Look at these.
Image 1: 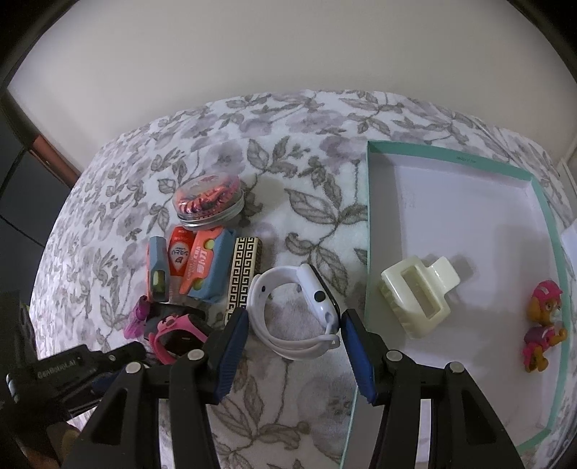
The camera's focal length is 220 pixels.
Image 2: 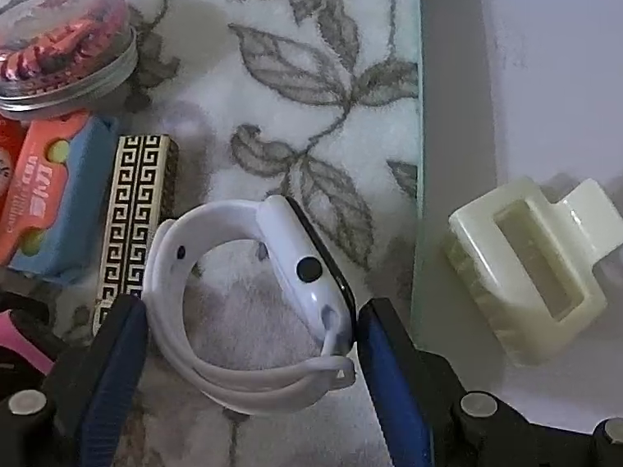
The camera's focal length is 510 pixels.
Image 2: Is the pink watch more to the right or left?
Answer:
left
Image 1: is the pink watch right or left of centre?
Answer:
left
